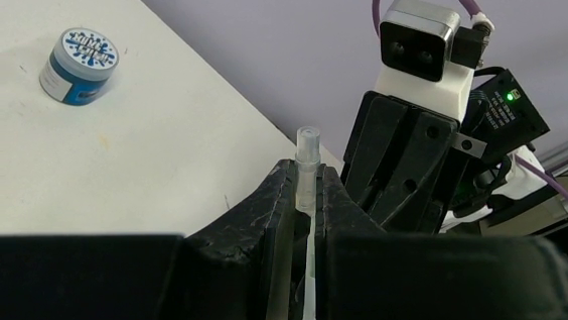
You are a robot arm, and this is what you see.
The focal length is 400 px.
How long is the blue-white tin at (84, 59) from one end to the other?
0.091 m
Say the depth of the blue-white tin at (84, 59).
0.439 m
